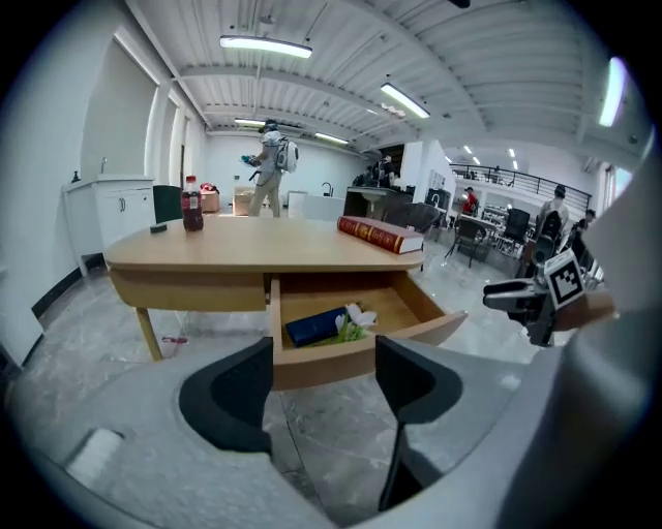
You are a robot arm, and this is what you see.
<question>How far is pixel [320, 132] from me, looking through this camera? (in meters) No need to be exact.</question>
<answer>4.01 meters</answer>
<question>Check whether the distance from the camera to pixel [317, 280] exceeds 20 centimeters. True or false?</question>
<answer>True</answer>
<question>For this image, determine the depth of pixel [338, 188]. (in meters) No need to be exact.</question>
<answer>5.65 meters</answer>
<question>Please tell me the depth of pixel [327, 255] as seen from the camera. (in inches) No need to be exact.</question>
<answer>13 inches</answer>
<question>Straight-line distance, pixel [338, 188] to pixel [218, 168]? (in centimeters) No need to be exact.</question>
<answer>427 centimeters</answer>
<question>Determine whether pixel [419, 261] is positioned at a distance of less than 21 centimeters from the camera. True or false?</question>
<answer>False</answer>
